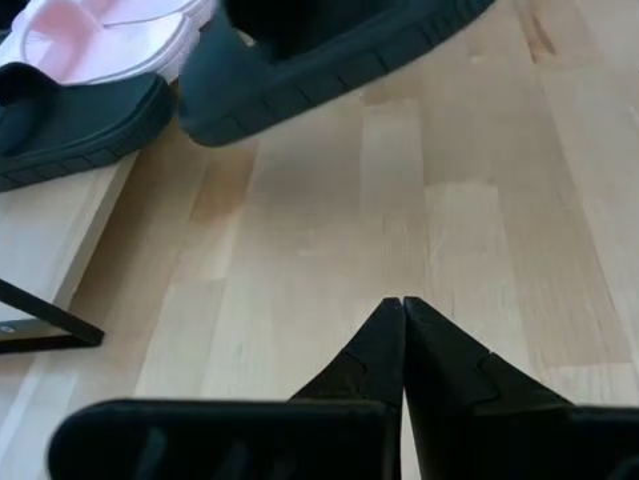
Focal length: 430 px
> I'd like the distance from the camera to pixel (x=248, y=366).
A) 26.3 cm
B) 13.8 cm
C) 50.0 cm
A) 26.3 cm
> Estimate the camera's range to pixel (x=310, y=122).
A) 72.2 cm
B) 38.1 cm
B) 38.1 cm
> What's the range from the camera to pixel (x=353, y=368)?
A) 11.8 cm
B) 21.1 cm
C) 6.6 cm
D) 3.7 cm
C) 6.6 cm
